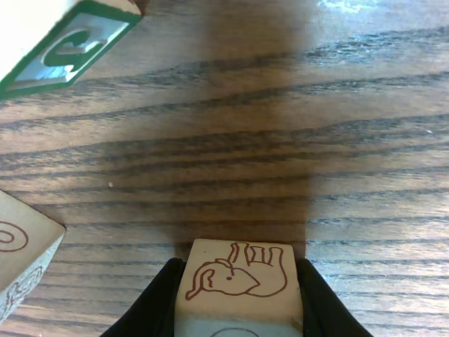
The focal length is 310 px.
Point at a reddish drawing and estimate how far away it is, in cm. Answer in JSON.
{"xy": [233, 275], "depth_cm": 8.0}
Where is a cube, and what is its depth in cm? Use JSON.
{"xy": [239, 294], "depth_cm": 7.4}
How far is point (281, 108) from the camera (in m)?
0.081
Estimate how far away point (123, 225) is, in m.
0.098
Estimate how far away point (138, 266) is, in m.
0.104
